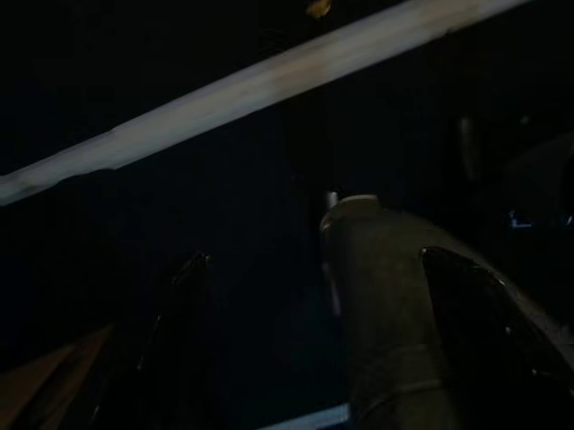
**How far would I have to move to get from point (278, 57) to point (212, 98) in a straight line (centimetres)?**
~12.1 cm

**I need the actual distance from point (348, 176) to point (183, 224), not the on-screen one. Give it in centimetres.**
That's roughly 29.3 cm.

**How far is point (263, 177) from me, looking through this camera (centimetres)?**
That's 61.7 cm.

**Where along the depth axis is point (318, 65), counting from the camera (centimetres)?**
Roughly 57.2 cm.

